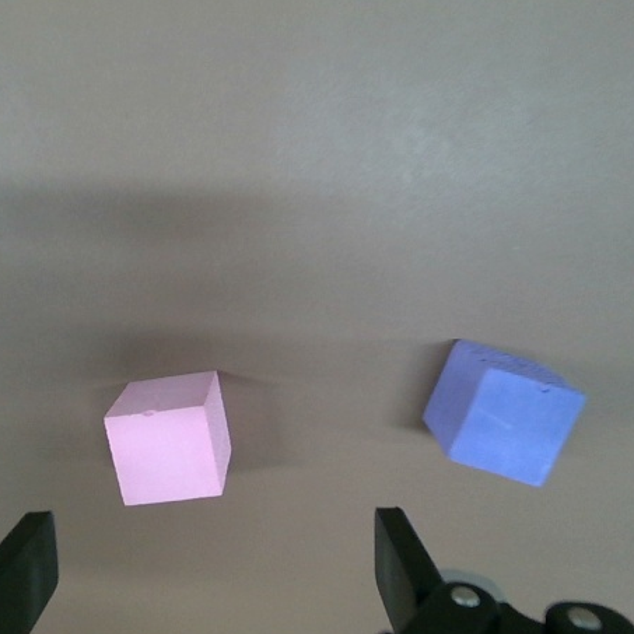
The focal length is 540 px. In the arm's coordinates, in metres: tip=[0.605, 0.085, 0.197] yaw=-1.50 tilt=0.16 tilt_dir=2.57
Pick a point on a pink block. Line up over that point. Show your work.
Pink block: pixel (167, 424)
Where the gripper would land: (261, 336)
Gap right in the image ≈ -0.051 m
Gap up in the image ≈ -0.037 m
Image right, in the arm's axes = (cos(yaw), sin(yaw)) = (cos(-1.50), sin(-1.50)) = (0.071, -0.997)
Image up, in the arm's axes = (-sin(yaw), cos(yaw)) = (0.997, 0.071)
Move = gap right × image right + gap up × image up = -0.051 × (0.071, -0.997) + (-0.037) × (0.997, 0.071) = (-0.041, 0.048) m
Goal = tip + move = (0.605, 0.085) + (-0.041, 0.048) = (0.564, 0.133) m
Distance to move = √((-0.041)² + 0.048²) = 0.063 m
Already lined up (within 0.02 m)? 0.063 ≥ 0.02, so no
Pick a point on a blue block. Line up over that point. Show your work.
Blue block: pixel (498, 414)
Where the gripper would land: (261, 336)
Gap right in the image ≈ 0.135 m
Gap up in the image ≈ -0.028 m
Image right, in the arm's axes = (cos(yaw), sin(yaw)) = (cos(-1.50), sin(-1.50)) = (0.071, -0.997)
Image up, in the arm's axes = (-sin(yaw), cos(yaw)) = (0.997, 0.071)
Move = gap right × image right + gap up × image up = 0.135 × (0.071, -0.997) + (-0.028) × (0.997, 0.071) = (-0.018, -0.137) m
Goal = tip + move = (0.605, 0.085) + (-0.018, -0.137) = (0.587, -0.052) m
Distance to move = √((-0.018)² + (-0.137)²) = 0.138 m
Already lined up (within 0.02 m)? 0.138 ≥ 0.02, so no
